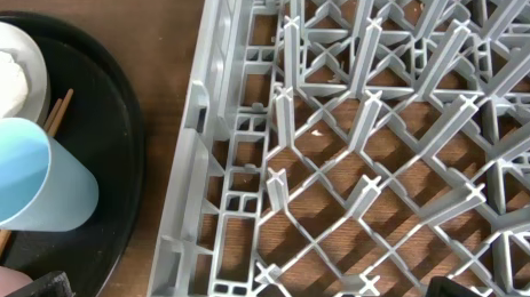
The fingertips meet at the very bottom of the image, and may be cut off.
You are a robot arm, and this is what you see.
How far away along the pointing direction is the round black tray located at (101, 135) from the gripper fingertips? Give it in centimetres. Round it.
24 cm

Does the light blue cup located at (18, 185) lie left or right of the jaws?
left

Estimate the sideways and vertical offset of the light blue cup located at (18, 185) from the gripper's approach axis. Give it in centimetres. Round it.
left 18 cm and down 7 cm

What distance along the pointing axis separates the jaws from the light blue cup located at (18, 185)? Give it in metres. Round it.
0.18 m

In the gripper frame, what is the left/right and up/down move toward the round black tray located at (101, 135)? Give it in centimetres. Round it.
left 13 cm and down 5 cm

